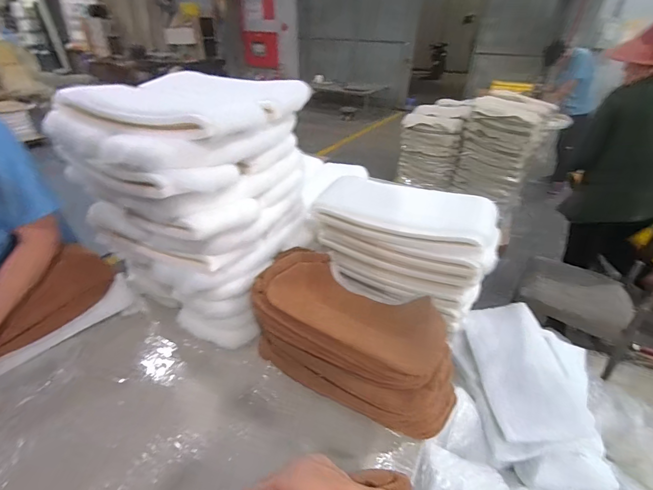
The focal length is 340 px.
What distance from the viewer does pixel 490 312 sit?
1.471 meters

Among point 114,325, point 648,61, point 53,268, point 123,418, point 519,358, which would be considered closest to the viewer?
point 123,418

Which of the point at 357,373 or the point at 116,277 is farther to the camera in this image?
the point at 116,277

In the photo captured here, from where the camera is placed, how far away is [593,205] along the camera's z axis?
5.613ft

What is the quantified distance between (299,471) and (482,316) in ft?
4.335

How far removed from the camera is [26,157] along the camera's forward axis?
0.758 metres

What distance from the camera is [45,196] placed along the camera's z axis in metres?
0.796

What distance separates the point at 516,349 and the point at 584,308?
583mm

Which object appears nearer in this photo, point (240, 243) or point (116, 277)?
point (240, 243)

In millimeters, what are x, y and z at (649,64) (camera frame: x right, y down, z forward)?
(1293, -723, 1361)

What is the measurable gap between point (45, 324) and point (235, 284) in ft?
1.637

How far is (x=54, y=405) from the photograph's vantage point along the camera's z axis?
79.6cm

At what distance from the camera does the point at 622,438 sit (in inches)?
48.43

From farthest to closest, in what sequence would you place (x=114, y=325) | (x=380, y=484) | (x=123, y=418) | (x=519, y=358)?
(x=519, y=358)
(x=114, y=325)
(x=123, y=418)
(x=380, y=484)

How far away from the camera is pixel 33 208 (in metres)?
0.782

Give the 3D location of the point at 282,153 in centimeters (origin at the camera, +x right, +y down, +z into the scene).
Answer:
(-11.8, -24.5, 91.4)

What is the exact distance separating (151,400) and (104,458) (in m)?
0.124

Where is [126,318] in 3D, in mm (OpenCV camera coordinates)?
(-582, 214, 992)

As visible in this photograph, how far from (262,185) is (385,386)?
0.557 m

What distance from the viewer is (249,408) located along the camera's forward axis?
0.901 m

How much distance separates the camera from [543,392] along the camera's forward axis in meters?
1.086

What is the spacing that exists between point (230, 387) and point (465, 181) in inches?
91.11

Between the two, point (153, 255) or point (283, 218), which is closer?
point (153, 255)
